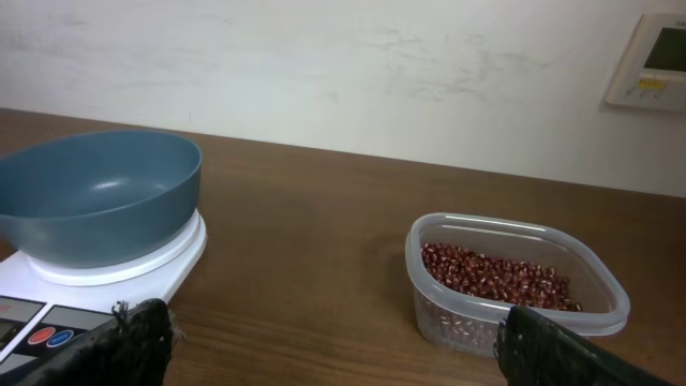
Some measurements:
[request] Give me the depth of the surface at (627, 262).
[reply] About 419 mm
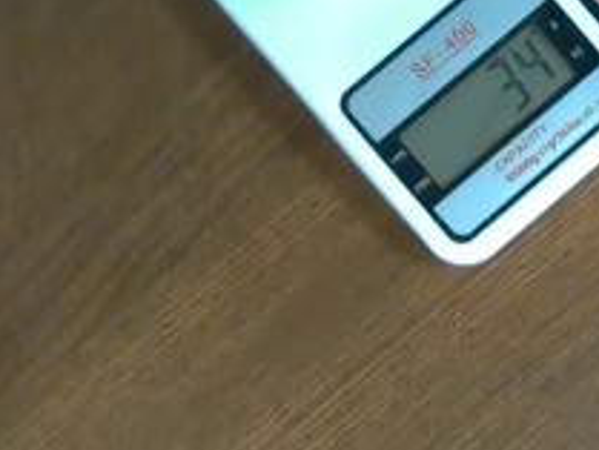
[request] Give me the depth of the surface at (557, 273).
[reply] About 273 mm
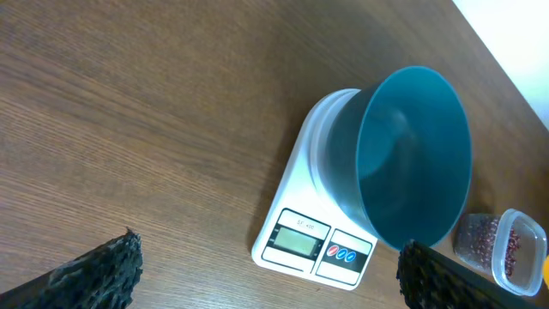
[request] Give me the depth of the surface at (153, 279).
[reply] About 237 mm
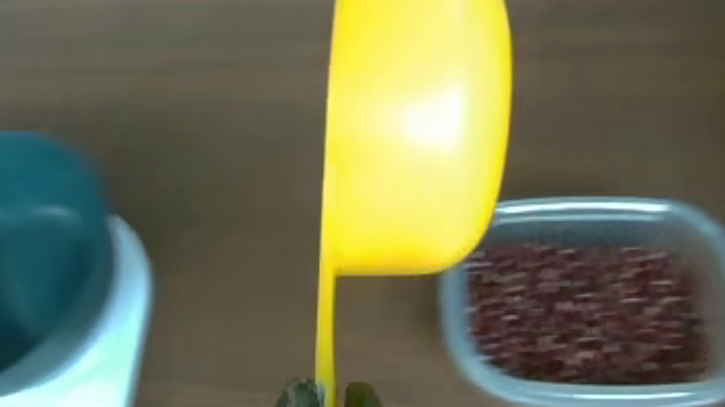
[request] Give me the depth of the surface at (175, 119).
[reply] About 540 mm
